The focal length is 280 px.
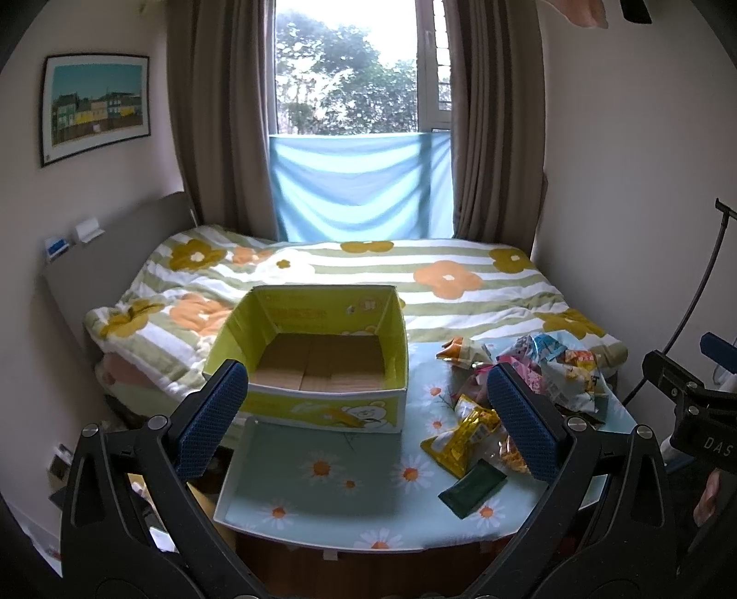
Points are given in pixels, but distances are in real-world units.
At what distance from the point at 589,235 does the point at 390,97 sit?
51.54 inches

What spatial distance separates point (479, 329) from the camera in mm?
886

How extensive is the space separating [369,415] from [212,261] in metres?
1.181

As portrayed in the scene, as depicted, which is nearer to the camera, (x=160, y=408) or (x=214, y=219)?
(x=160, y=408)

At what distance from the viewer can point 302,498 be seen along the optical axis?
0.989 ft

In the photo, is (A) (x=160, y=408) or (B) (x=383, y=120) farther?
(B) (x=383, y=120)

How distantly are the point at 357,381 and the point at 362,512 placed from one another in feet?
0.796

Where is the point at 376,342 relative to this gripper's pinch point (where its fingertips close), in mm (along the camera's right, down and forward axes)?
(14, 89, 454)

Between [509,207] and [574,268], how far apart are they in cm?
53.9

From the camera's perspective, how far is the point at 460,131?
1277mm

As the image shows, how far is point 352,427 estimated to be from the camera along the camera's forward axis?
39.2 centimetres

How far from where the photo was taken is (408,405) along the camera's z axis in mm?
445

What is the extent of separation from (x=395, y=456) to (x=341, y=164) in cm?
152.9

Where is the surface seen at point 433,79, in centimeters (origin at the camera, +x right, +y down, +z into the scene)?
(37.3, -119.0, 131.6)

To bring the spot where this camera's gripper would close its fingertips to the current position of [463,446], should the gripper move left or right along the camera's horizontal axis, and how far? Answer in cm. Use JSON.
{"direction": "right", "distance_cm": 13.1}

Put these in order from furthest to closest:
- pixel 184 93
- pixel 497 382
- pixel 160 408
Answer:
pixel 184 93, pixel 160 408, pixel 497 382

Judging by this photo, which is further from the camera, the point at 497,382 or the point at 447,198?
the point at 447,198

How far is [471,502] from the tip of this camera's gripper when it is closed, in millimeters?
322

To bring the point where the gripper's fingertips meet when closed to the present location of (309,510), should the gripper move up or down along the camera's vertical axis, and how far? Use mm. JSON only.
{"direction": "down", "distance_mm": 272}

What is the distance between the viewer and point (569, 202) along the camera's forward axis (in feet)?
3.560

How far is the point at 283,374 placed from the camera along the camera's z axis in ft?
1.640

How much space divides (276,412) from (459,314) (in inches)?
29.58

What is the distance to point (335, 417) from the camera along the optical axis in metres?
0.369

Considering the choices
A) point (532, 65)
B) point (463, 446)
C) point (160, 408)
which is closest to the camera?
point (463, 446)

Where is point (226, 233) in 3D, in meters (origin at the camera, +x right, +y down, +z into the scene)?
(-0.820, -0.286, 1.465)

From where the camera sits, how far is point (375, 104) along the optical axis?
1442 millimetres

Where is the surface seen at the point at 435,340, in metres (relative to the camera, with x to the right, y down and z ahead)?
(0.207, 0.178, 0.858)
